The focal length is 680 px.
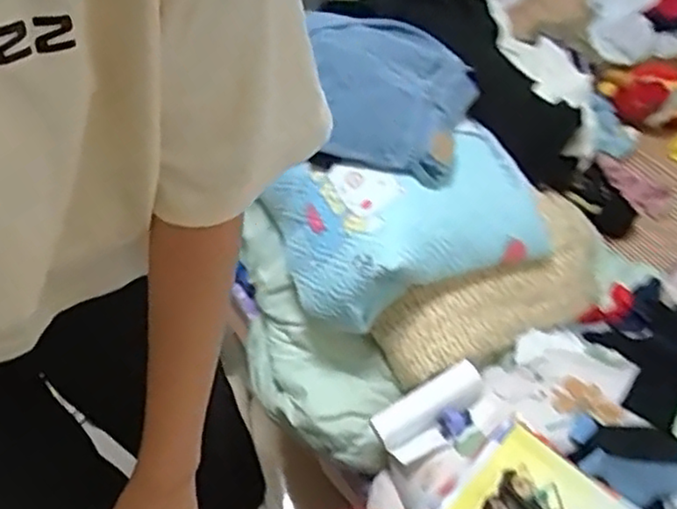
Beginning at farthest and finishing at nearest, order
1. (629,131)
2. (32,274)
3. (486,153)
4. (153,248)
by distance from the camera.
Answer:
1. (629,131)
2. (486,153)
3. (153,248)
4. (32,274)

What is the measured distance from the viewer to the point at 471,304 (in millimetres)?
1065

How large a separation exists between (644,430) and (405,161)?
529 millimetres

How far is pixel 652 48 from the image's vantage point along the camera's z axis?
5.125ft

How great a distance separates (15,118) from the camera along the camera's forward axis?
27.6cm

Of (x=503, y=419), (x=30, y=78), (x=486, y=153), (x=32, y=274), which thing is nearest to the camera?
(x=30, y=78)

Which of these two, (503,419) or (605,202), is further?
(605,202)

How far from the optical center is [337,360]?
1.132m

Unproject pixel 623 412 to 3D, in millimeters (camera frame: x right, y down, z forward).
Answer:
(421, 234, 1003)

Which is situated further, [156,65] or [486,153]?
[486,153]

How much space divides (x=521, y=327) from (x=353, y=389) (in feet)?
0.957

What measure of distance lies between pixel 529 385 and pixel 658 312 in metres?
0.340

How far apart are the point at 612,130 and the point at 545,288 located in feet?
1.822

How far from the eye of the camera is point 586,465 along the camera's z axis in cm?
92.5

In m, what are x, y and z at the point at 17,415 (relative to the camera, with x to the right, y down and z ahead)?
(-0.503, 0.252, 1.066)

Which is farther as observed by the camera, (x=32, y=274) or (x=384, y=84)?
(x=384, y=84)

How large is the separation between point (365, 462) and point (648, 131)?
1.056 meters

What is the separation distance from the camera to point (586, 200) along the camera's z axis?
136.7 centimetres

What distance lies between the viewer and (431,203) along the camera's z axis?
107.2cm

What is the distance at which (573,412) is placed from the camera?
3.312 ft

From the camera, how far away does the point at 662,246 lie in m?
1.440

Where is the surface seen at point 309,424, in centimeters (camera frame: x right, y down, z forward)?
(-4.6, 27.3, 109.2)

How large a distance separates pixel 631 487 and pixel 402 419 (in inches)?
12.62
